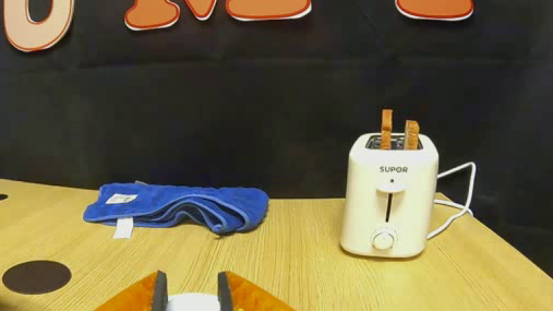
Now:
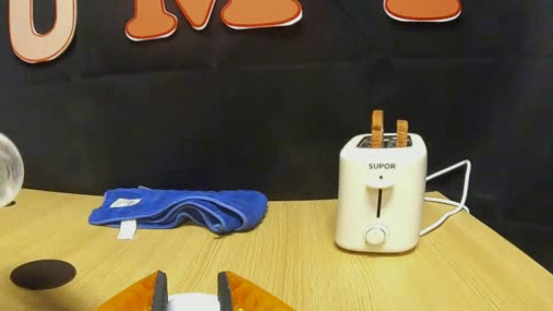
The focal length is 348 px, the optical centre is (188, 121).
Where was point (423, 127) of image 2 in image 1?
[432, 128]
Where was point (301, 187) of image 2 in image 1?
[303, 185]
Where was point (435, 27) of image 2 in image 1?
[446, 26]
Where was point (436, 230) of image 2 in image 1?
[442, 234]
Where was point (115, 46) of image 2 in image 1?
[113, 35]
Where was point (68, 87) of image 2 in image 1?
[63, 77]
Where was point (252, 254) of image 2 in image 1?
[254, 255]
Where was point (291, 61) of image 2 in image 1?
[297, 56]
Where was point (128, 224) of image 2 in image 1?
[124, 222]
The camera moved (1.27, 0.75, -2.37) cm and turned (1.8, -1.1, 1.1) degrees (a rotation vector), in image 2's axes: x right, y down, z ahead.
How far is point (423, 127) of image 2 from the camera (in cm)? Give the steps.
Same point in image 1: (432, 128)
Lens distortion: too large to triangulate
Depth by eye ≈ 48.9 cm
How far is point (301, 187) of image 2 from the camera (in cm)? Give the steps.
Same point in image 1: (303, 185)
Lens distortion: too large to triangulate
Depth by eye ≈ 62.1 cm
